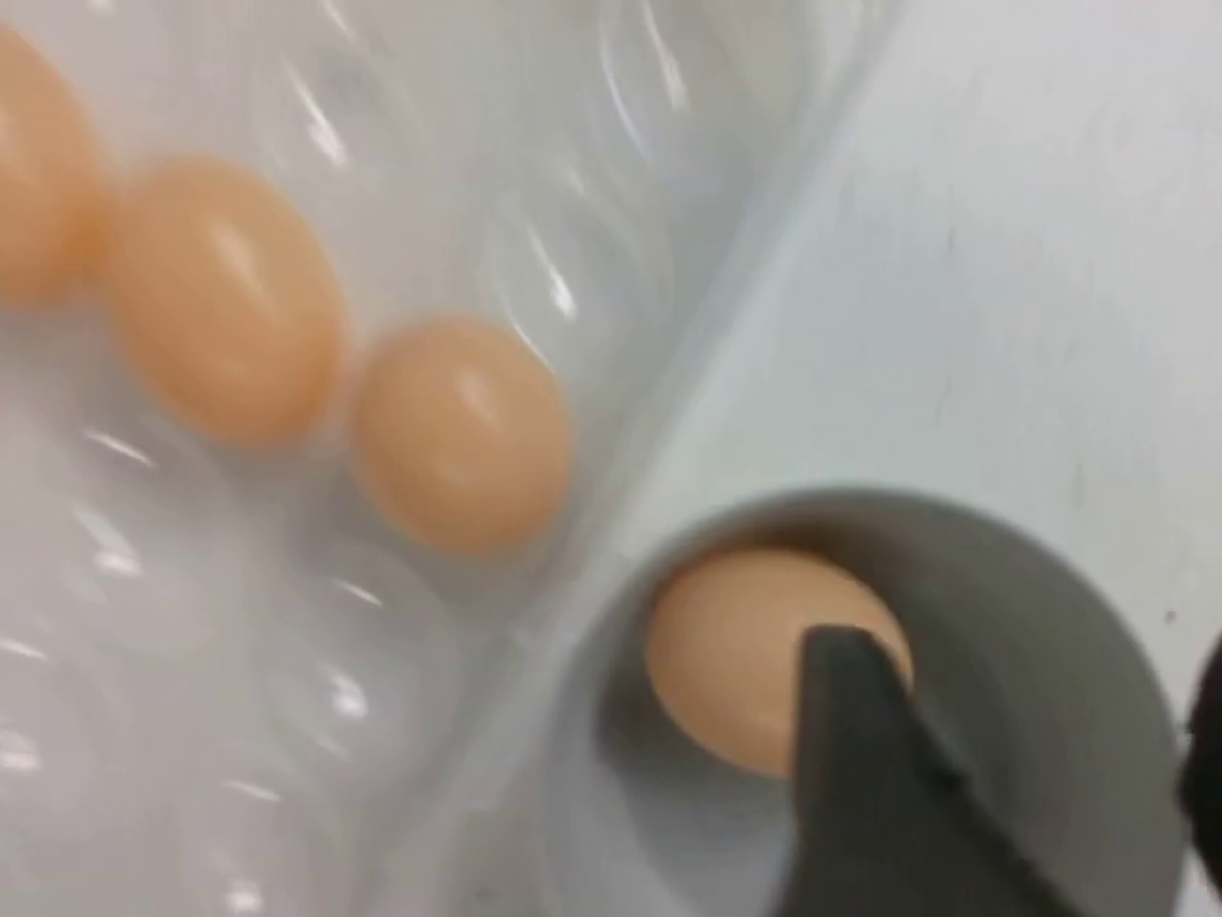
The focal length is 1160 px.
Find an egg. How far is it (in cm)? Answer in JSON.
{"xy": [732, 619], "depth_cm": 23.0}
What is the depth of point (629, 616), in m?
0.25
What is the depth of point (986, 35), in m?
0.26
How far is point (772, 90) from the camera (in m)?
0.26
